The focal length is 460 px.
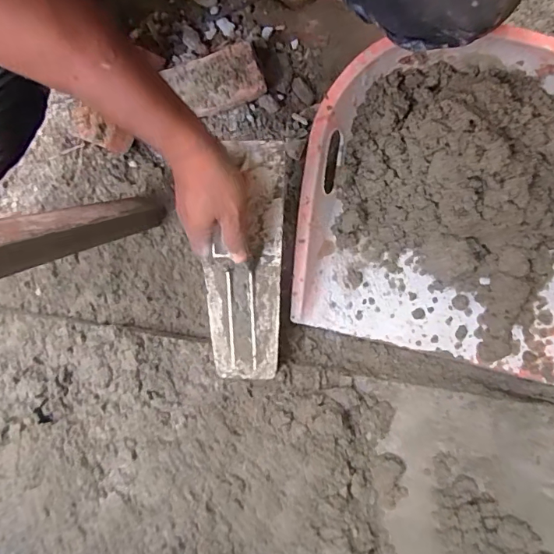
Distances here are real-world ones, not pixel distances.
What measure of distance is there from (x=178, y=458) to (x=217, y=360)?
0.407 ft

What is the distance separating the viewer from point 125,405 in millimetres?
643

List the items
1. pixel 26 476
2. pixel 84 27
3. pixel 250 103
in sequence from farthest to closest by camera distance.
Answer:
pixel 250 103 > pixel 26 476 > pixel 84 27

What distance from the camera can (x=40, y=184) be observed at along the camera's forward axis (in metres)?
0.753

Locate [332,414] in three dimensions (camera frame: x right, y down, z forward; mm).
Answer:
(72, 163, 573)

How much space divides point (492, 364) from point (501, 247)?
0.156 m

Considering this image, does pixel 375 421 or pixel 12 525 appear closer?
pixel 375 421

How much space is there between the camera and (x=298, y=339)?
0.643 metres

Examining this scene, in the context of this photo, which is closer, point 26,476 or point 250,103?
point 26,476

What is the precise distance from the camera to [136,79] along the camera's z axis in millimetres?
402

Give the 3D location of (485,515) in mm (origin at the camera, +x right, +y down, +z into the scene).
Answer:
(258, 287, 562)

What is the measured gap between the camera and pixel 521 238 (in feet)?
1.846

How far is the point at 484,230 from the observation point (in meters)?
0.552

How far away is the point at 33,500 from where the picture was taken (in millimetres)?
645

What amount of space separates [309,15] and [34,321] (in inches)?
23.99

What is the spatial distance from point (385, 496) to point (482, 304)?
27.3 cm

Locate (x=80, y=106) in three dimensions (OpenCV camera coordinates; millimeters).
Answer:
(-290, -262, 714)

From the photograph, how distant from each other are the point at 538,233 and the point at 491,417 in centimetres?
24.8

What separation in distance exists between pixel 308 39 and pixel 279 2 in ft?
0.255

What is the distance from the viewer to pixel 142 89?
40.6cm

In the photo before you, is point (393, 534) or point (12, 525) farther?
point (12, 525)

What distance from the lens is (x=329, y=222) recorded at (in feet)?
2.043

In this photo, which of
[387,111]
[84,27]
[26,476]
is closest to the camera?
[84,27]
